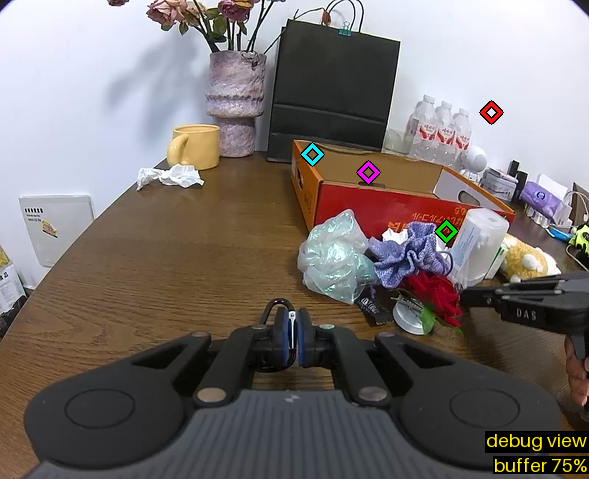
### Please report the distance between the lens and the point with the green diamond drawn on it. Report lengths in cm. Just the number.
32.8

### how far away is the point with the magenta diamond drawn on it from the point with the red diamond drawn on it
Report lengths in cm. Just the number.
57.2

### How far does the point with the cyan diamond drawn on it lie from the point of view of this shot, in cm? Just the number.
48.1

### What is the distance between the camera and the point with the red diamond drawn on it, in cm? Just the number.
62.8

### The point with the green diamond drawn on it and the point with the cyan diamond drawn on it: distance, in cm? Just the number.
27.2

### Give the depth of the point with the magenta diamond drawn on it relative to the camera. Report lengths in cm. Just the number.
51.1

